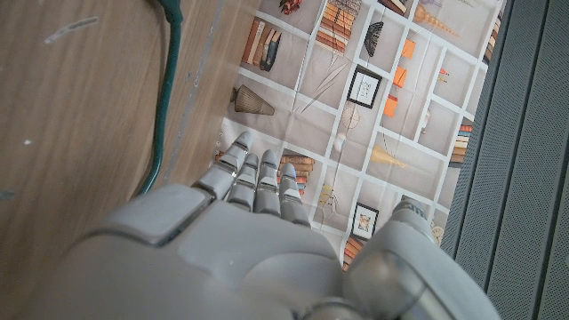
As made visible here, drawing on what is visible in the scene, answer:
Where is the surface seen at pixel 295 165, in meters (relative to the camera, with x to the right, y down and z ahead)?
(0.024, -0.004, 0.631)

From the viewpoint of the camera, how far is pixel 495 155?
48.23 inches

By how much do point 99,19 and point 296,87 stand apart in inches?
20.79

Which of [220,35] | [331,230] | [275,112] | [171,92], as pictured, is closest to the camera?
[171,92]

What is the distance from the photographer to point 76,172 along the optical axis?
15.3cm

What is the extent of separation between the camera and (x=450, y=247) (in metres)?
1.30

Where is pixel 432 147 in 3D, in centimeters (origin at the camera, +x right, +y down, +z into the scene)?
(52.0, -6.6, 71.2)

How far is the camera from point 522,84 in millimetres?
1214

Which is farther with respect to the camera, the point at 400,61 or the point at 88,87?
the point at 400,61

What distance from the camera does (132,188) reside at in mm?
231

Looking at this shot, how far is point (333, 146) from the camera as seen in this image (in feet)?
2.13

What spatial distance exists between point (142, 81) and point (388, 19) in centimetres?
77.1

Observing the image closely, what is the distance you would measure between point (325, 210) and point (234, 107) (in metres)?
0.42

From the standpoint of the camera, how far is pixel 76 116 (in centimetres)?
13.9

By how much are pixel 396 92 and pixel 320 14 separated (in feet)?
1.14

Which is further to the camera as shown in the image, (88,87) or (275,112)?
(275,112)

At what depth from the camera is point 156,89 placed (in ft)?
0.72

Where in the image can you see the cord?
[164, 106]
